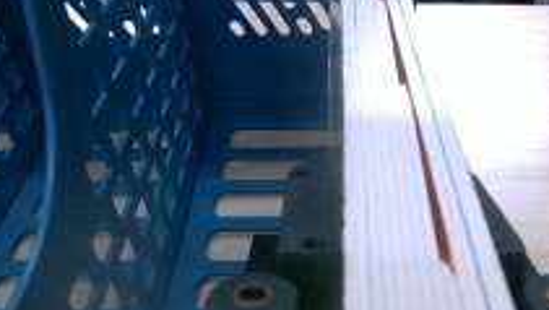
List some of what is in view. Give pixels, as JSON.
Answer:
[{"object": "slim booklet", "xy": [388, 183]}]

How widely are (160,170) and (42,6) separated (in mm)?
106

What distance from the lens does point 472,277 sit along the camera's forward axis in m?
0.066

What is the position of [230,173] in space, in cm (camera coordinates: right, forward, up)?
(-2.0, 27.2, -0.9)

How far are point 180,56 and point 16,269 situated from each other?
4.46 inches

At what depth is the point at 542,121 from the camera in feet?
0.960

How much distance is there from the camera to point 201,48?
0.287 meters

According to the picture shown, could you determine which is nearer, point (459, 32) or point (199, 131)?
point (199, 131)

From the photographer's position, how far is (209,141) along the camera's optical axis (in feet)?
0.942

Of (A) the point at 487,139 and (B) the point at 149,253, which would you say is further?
(A) the point at 487,139

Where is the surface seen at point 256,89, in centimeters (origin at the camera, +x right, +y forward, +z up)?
(-0.9, 30.2, 3.4)

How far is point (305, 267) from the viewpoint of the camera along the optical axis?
0.081 meters

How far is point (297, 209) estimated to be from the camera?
0.092 metres

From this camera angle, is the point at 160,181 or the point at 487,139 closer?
the point at 160,181

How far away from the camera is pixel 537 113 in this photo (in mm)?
298

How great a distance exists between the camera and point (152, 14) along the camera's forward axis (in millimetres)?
221

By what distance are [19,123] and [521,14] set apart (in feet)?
1.057
